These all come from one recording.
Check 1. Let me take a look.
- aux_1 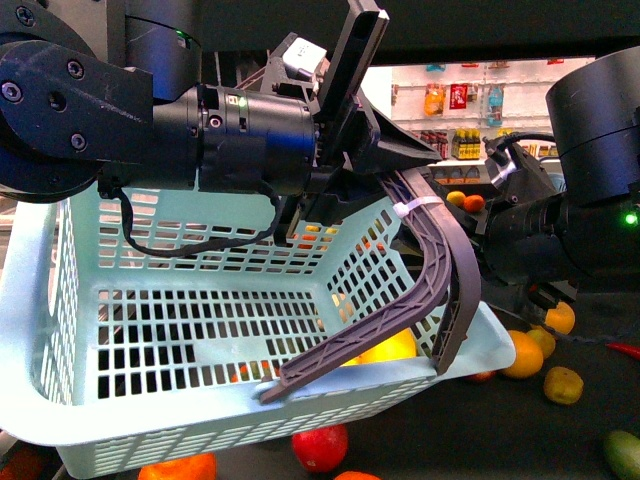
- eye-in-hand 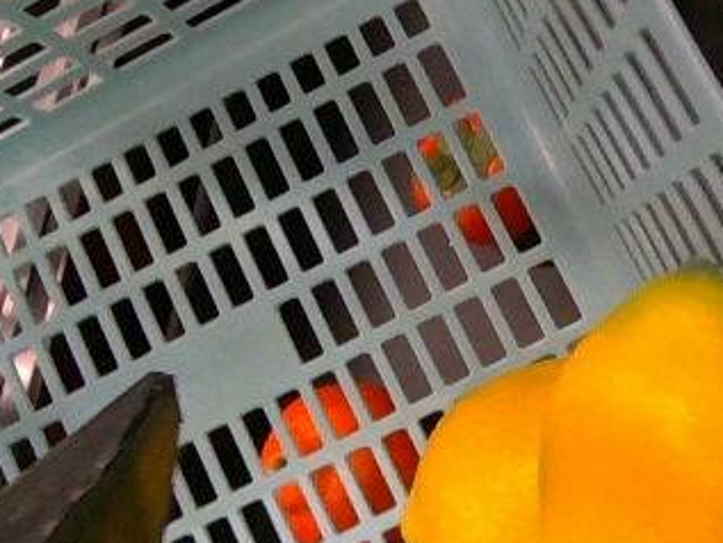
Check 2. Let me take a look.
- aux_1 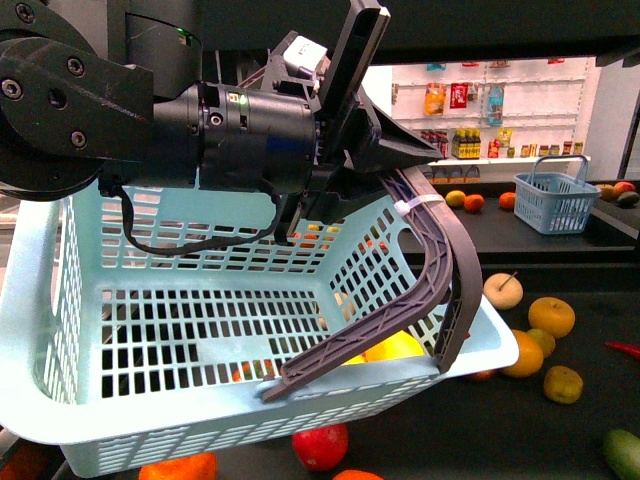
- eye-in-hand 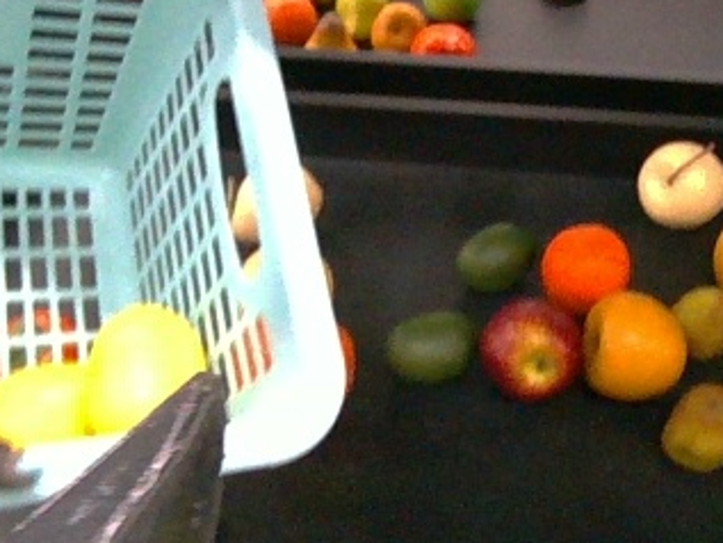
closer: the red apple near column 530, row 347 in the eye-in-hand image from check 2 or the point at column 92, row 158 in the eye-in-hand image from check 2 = the point at column 92, row 158 in the eye-in-hand image from check 2
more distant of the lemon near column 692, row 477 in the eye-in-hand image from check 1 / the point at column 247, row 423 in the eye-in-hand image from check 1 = the point at column 247, row 423 in the eye-in-hand image from check 1
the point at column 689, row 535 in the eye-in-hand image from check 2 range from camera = 64 cm
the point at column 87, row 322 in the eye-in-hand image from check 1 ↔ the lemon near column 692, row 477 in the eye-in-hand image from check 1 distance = 24 cm
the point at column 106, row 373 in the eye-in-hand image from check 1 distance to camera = 34 cm
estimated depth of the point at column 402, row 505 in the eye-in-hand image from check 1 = 31 cm
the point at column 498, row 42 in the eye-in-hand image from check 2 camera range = 129 cm
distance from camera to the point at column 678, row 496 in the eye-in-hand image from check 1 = 17 cm
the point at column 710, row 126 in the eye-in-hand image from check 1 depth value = 17 cm
